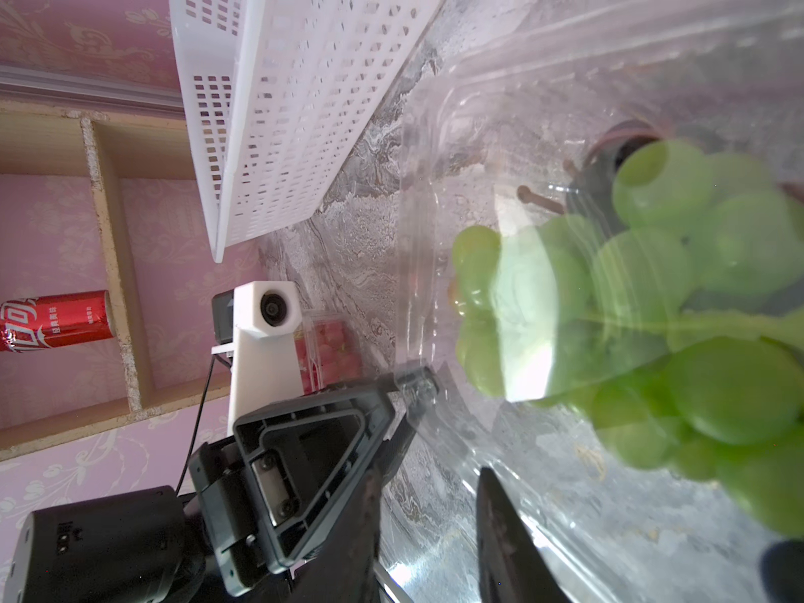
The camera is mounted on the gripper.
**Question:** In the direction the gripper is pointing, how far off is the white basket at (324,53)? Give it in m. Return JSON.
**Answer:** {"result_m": 0.139}

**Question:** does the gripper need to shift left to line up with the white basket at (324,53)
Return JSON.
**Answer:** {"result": true}

